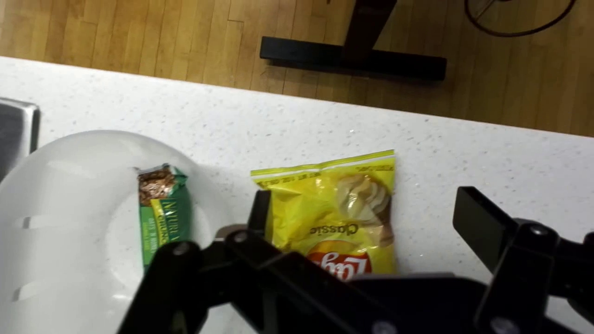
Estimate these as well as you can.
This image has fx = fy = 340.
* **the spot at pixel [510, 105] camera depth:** 45 in
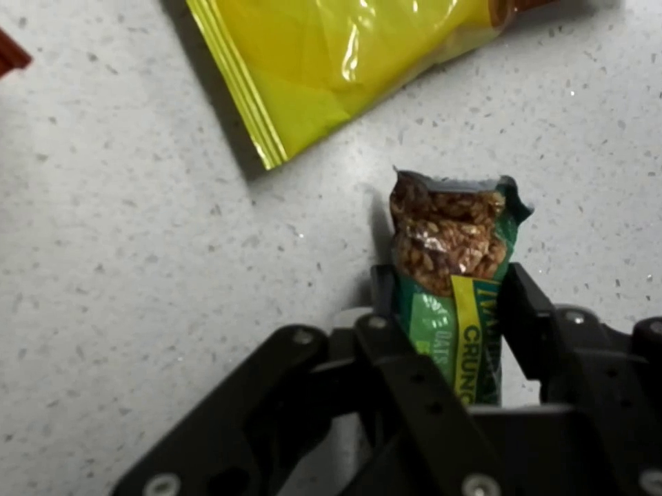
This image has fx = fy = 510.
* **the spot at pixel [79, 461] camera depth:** 6 in
